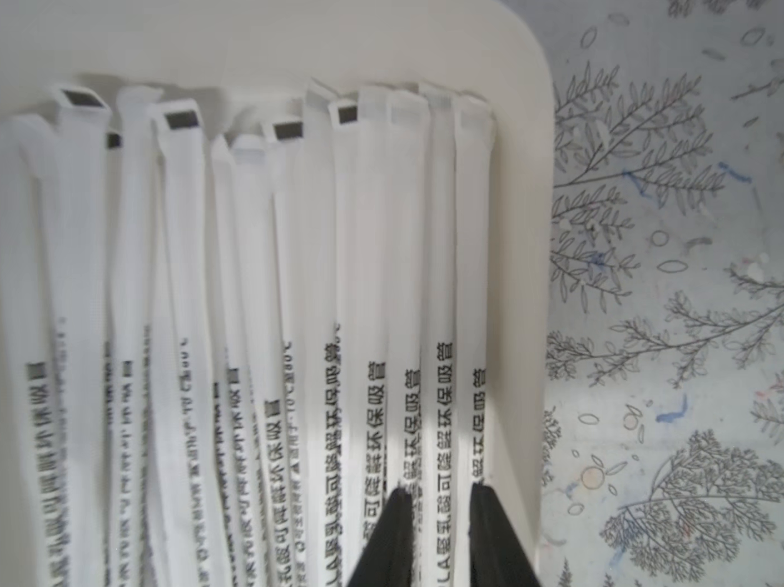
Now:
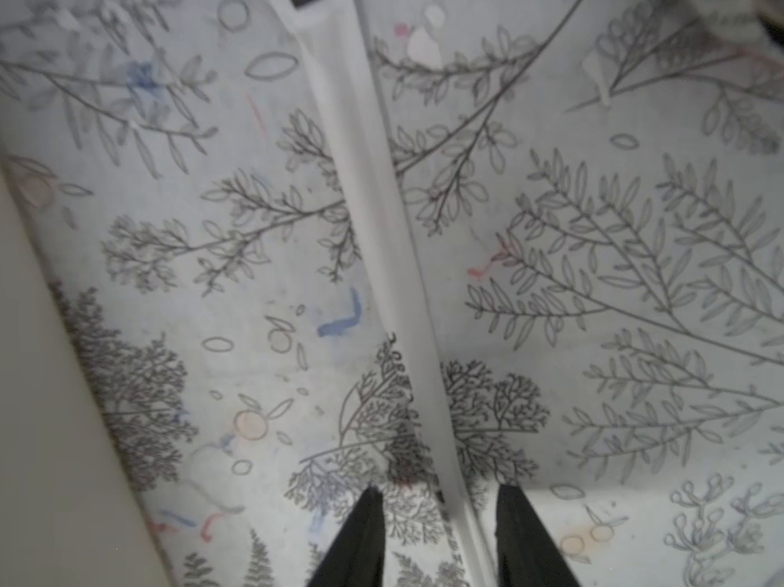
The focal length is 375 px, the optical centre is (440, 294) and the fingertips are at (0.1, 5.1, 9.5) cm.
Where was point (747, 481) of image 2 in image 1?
out of view
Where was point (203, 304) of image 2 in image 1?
[588, 391]
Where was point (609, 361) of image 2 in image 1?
out of view
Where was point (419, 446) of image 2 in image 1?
[702, 504]
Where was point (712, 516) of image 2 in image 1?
out of view
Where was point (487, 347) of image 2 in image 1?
[758, 441]
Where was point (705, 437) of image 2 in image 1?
out of view
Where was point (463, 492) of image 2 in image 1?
[724, 542]
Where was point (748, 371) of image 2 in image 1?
out of view
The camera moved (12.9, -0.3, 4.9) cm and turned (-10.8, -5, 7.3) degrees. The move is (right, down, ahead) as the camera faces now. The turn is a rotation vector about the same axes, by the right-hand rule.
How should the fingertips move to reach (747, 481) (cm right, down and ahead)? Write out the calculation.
Same point in image 1: out of view, so can't triangulate
Estimated depth ≈ 9.7 cm
Right of the camera ≈ 8.0 cm
Down from the camera ≈ 4.5 cm
From the fingertips = (right, down, depth) - fingertips = (8.0, 4.5, 9.7) - (0.1, 5.1, 9.5) = (7.9, -0.6, 0.2) cm
Would closing now pinch that exact spot? no
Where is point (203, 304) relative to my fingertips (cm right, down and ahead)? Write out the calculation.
Same point in image 1: (588, 391)
Lens distortion: small
Corrected for the turn = (588, 391) rotated by (10.8, 5, -7.3) degrees = (630, 299)
Shift in x = 630 - 203 = 427 px
Pixels from centre = 630 - 440 = 190 px
Depth = (focal length × move right - pixels from centre × move ahead) / shift = (375 × 12.9 - 190 × 4.9) / 427 = (4837.5 - 931) / 427 = 3906.5 / 427 = 9.1 cm
Right of the camera = (x - centre x) × depth / focal length = (203 - 440) × 9.1 / 375 = -5.8 cm
Down from the camera = (y - centre y) × depth / focal length = (304 - 294) × 9.1 / 375 = 0.2 cm
From the fingertips = (right, down, depth) - fingertips = (-5.8, 0.2, 9.1) - (0.1, 5.1, 9.5) = (-5.9, -4.9, -0.4) cm
Would closing now pinch that exact spot? no
